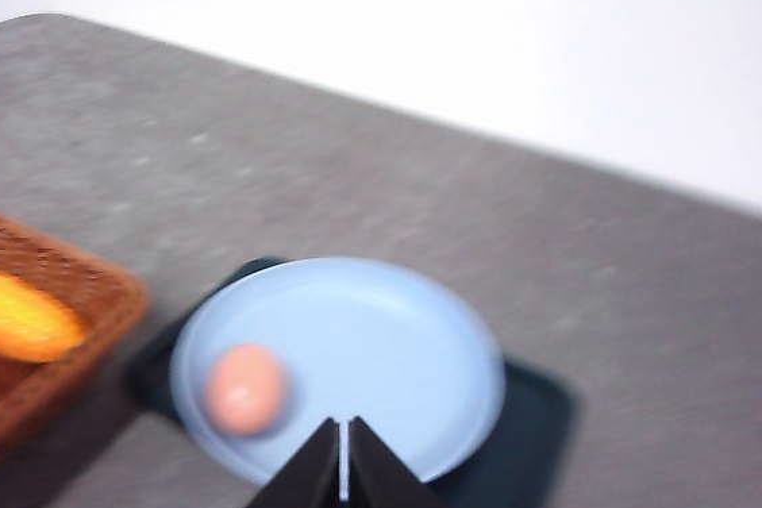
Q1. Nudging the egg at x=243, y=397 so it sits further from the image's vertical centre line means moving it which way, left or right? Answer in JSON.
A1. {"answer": "left"}

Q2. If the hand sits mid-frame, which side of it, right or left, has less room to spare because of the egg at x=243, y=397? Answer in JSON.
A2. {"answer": "left"}

